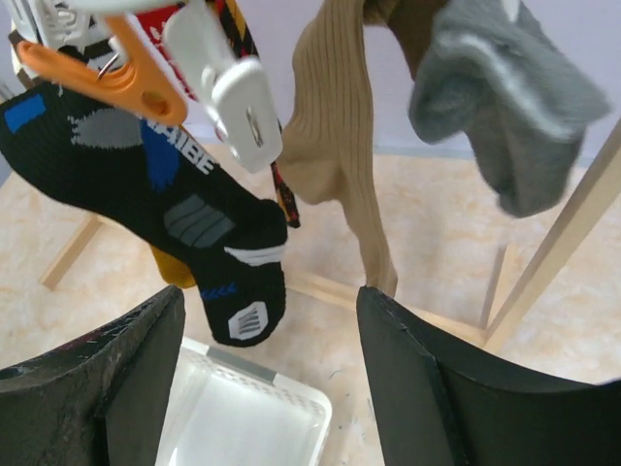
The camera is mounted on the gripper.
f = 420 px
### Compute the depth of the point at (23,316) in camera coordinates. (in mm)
589

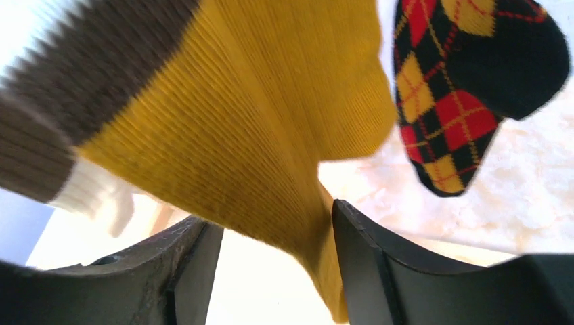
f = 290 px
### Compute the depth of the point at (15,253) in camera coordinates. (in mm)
505

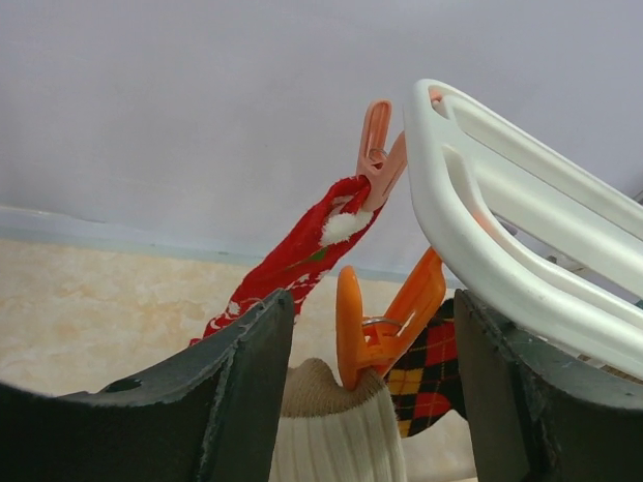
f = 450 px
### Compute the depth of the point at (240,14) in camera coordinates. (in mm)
443

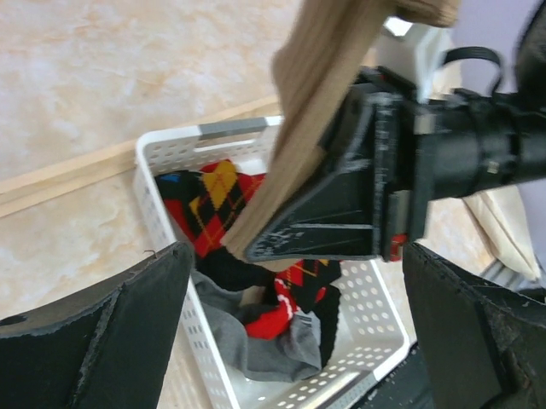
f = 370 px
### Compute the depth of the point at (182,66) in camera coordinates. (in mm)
481

